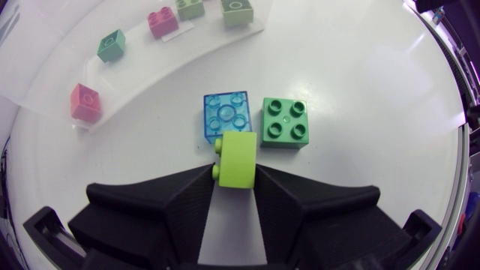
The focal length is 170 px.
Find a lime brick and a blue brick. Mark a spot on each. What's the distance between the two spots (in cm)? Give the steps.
Lime brick: pixel (238, 159), depth: about 9.9 cm
Blue brick: pixel (227, 116), depth: about 11.4 cm
Difference across the image: about 2.7 cm
Depth difference = 11.4 - 9.9 = 1.5 cm
Distance = sqrt(difference across the image^2 + depth difference^2) = sqrt(2.7^2 + 1.5^2) = 3.1 cm
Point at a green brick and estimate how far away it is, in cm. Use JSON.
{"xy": [285, 123], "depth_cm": 10.9}
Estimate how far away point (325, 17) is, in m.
0.17
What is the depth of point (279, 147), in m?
0.12
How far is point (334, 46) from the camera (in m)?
0.16
